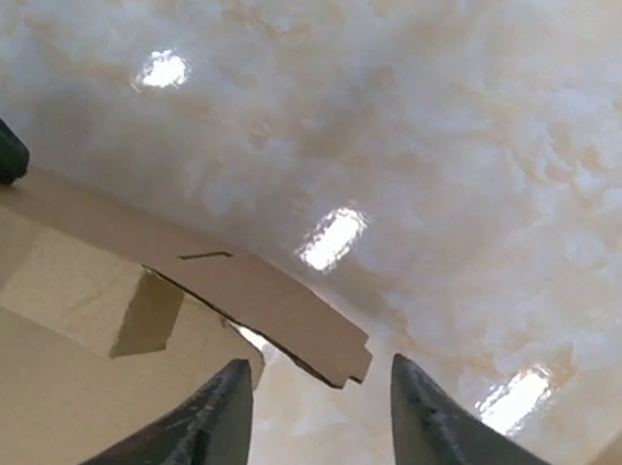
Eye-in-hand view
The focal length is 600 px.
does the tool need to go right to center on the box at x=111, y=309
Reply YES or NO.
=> NO
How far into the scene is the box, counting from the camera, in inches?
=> 5.6
